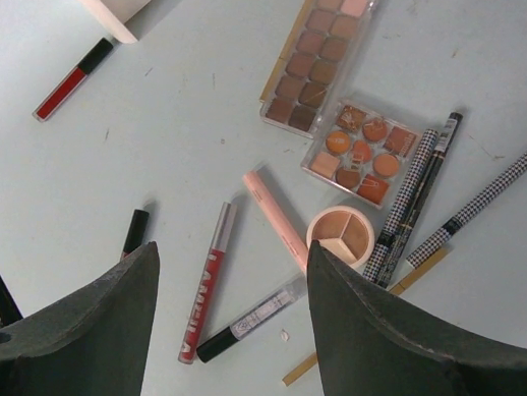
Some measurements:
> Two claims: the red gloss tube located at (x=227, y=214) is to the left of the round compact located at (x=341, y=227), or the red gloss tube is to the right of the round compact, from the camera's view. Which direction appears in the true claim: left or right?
left
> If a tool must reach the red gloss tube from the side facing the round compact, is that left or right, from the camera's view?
right
